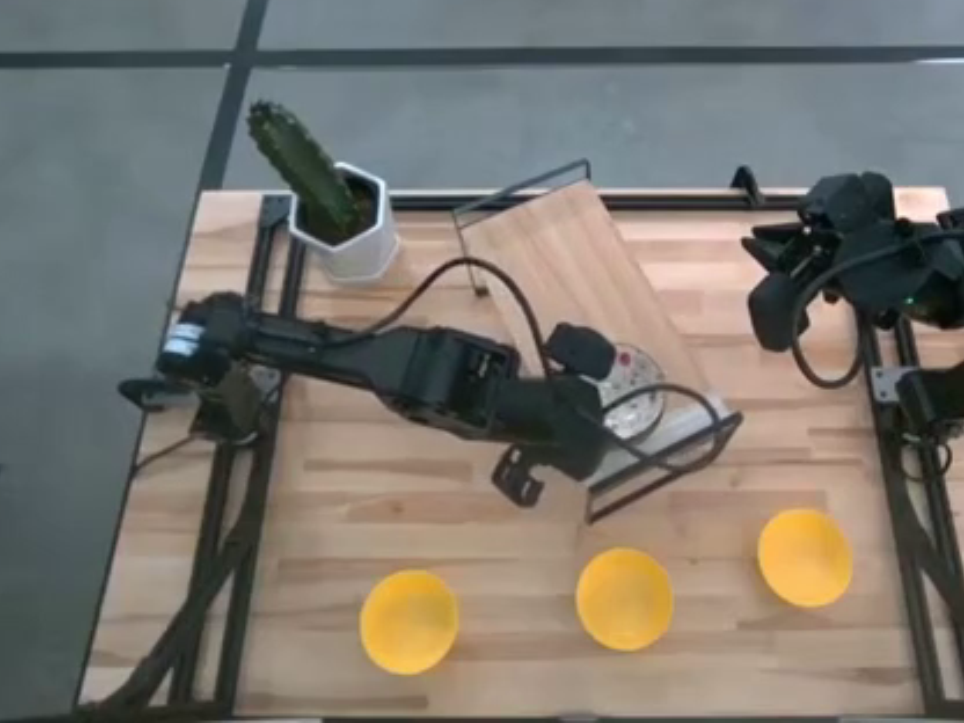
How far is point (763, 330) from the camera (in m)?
0.624
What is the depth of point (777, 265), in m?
0.638
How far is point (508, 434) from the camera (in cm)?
61.0
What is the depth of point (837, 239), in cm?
57.7
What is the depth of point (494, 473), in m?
0.741
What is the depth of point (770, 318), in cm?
60.6
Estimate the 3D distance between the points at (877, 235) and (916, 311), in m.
0.068
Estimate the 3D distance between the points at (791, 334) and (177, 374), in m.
0.535
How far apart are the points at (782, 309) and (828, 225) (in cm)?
7.7
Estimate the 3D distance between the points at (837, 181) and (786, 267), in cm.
8.7
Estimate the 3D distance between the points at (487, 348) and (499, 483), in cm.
18.6
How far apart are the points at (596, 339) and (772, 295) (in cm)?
17.6
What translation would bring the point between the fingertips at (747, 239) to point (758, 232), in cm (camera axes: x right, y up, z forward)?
0.9, 0.6, -0.7
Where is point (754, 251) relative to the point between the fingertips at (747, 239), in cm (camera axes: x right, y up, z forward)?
0.1, -1.3, -2.2
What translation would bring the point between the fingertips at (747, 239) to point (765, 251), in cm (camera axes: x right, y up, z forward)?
0.6, -1.4, -4.2
